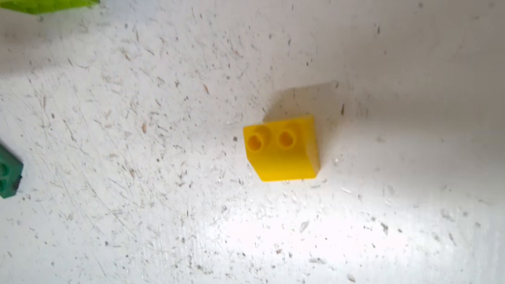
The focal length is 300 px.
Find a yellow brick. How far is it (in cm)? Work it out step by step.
Location: (281, 143)
Endpoints: (277, 121), (285, 180)
Size in pixels = sqrt((285 - 277)^2 + (180 - 121)^2) = 60 px
True size ≈ 3.2 cm
Depth = focal length * true size / size in pixels = 300 * 3.2 / 60 = 16.0 cm
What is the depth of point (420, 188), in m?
0.161
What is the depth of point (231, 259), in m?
0.204
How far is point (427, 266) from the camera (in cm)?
16.7
